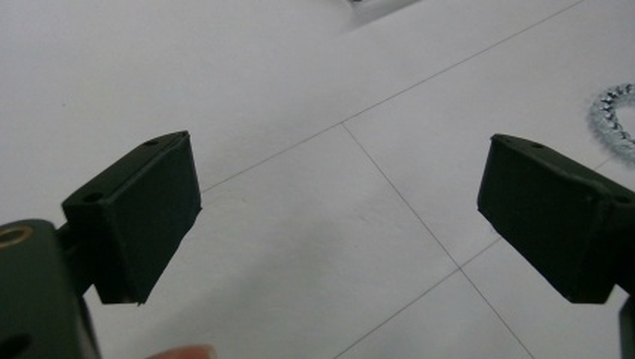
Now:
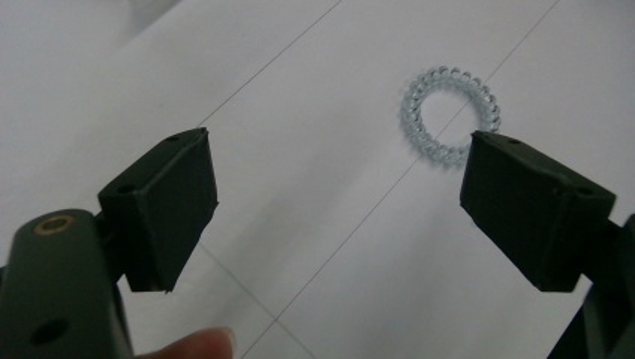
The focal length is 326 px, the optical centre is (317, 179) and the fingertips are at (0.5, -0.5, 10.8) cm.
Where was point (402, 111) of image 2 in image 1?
[592, 116]
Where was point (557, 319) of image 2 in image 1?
out of view
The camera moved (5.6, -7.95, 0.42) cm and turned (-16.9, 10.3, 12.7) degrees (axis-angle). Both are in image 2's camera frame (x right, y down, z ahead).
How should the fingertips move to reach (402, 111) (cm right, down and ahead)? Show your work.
In image 1: (592, 116)
Lens distortion: small
Corrected for the turn = (592, 116) rotated by (16.9, -10.3, -12.7) degrees = (501, -33)
Disparity in y = -33 − 111 = -144 px
Pixels from centre = -33 − 179 = -212 px
Depth = (focal length × move down − pixels from centre × move ahead) ÷ disparity = (326 × (-7.95) − (-212) × 0.42) ÷ (-144) = (-2591.7 − (-89.04)) ÷ (-144) = -2502.66 ÷ (-144) = 17.4 cm
Right of the camera = (x − centre x) × depth ÷ focal length = (402 − 317) × 17.4 ÷ 326 = 4.5 cm
Down from the camera = (y − centre y) × depth ÷ focal length = (111 − 179) × 17.4 ÷ 326 = -3.6 cm
Offset = (right, down, depth) − fingertips = (4.5, -3.6, 17.4) − (0.5, -0.5, 10.8) = (4.0, -3.1, 6.6) cm
Between the fingers? no
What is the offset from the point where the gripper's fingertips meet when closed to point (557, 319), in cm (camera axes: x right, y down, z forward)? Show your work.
In image 1: out of view, so can't triangulate
Depth by eye ≈ 15.9 cm
Right of the camera = (x − centre x) × depth ÷ focal length = (557 − 317) × 15.9 ÷ 326 = 11.7 cm
Down from the camera = (y − centre y) × depth ÷ focal length = (319 − 179) × 15.9 ÷ 326 = 6.8 cm
Offset = (right, down, depth) − fingertips = (11.7, 6.8, 15.9) − (0.5, -0.5, 10.8) = (11.2, 7.3, 5.1) cm
Between the fingers? no
